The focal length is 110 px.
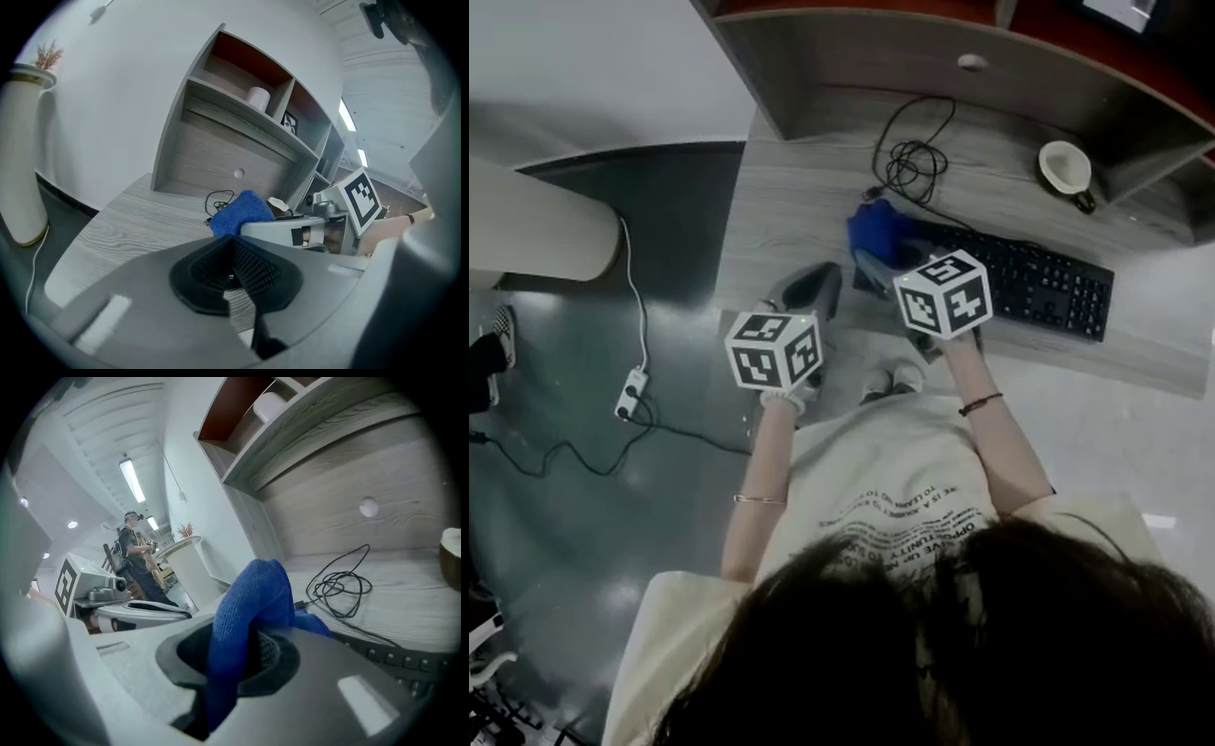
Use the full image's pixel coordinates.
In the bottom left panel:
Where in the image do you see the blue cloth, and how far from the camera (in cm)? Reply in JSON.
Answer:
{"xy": [248, 608], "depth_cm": 7.9}

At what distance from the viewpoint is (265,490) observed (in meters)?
0.333

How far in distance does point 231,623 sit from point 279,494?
385mm

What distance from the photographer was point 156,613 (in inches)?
3.77

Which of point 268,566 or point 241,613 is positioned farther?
point 268,566

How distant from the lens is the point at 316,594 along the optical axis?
0.163 meters

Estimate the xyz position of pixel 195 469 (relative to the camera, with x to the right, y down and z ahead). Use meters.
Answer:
(-0.282, -0.727, 0.687)

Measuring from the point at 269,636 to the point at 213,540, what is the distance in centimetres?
107.5

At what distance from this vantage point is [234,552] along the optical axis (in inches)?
34.19

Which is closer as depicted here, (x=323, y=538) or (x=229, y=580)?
(x=323, y=538)

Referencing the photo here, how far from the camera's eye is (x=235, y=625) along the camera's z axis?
71 millimetres

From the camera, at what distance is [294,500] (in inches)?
11.06

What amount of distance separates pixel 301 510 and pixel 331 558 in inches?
6.59

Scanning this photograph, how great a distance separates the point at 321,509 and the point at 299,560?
0.174 meters

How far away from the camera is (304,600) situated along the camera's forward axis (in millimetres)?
181

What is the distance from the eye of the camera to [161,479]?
1.832m

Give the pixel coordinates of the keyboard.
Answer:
(404, 661)

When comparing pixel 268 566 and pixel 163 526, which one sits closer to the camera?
pixel 268 566

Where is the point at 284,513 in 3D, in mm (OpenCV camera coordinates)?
(183, -161, 328)
